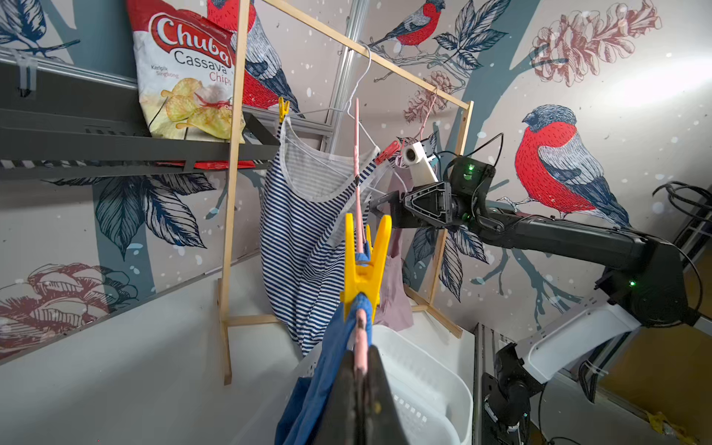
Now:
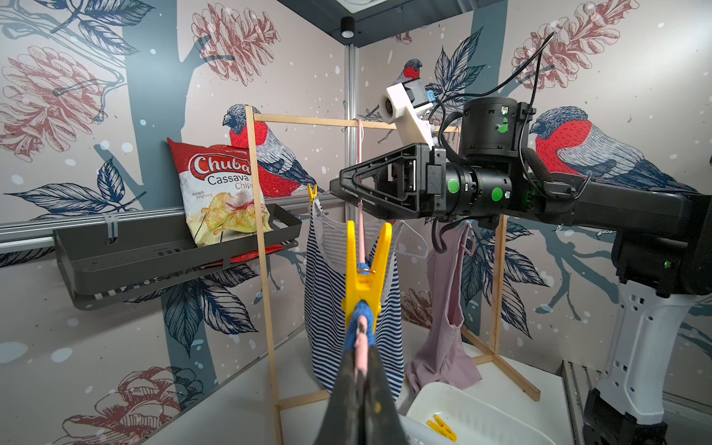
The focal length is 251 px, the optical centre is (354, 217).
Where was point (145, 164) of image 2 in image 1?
[82, 2]
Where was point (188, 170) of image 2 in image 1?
[148, 32]
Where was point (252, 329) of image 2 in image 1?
[200, 244]
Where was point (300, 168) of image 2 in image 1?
[284, 81]
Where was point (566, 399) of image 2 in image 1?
[474, 351]
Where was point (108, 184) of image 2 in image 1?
[19, 9]
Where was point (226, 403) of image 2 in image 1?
[166, 313]
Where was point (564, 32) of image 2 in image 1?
[590, 27]
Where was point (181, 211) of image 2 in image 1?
[133, 85]
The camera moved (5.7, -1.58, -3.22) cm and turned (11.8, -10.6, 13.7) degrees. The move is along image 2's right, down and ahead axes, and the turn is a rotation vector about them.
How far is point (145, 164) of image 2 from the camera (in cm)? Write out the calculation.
Same point in image 1: (82, 2)
Lens distortion: small, but non-square pixels can throw off triangulation
Depth ≈ 50.5 cm
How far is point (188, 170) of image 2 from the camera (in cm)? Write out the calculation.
Same point in image 1: (148, 32)
Lens distortion: small, but non-square pixels can throw off triangulation
Depth ≈ 51.1 cm
